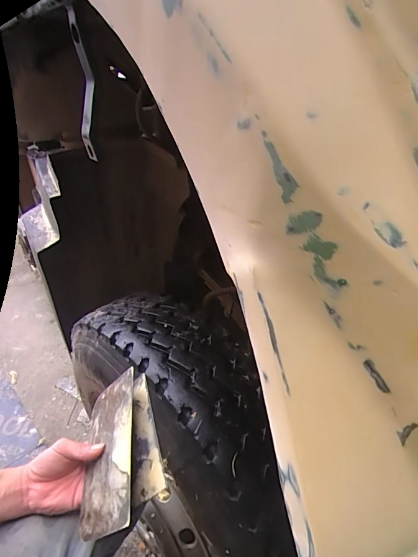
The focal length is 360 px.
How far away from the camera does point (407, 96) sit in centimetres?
20.2

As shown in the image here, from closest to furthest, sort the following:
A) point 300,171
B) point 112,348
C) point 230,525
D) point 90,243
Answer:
point 300,171 → point 230,525 → point 112,348 → point 90,243

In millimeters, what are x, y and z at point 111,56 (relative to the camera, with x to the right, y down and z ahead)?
(-276, -627, 1047)

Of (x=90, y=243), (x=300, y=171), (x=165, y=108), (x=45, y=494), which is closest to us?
(x=300, y=171)

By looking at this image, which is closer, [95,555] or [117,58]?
[95,555]

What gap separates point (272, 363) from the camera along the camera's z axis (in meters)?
0.263

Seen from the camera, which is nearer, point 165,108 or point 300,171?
point 300,171

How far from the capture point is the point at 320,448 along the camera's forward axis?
0.897 feet

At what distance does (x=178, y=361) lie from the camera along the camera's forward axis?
2.411 feet

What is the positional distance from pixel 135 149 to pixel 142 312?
492 mm

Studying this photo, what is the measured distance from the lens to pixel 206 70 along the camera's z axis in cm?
22.7

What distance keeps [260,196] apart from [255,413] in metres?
0.555

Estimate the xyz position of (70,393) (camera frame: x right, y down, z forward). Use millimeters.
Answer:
(-712, 591, 1834)

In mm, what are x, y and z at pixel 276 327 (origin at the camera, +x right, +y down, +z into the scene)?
(48, 35, 253)

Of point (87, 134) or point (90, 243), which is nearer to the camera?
point (87, 134)

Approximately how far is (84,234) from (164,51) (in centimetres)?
104.0

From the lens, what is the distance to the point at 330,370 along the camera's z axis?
0.263m

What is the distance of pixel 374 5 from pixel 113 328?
0.757 m

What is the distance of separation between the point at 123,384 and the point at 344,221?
1.264ft

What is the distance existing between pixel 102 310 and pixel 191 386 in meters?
0.372

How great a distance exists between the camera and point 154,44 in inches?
10.08

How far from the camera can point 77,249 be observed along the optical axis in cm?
123.0

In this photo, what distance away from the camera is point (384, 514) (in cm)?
30.7
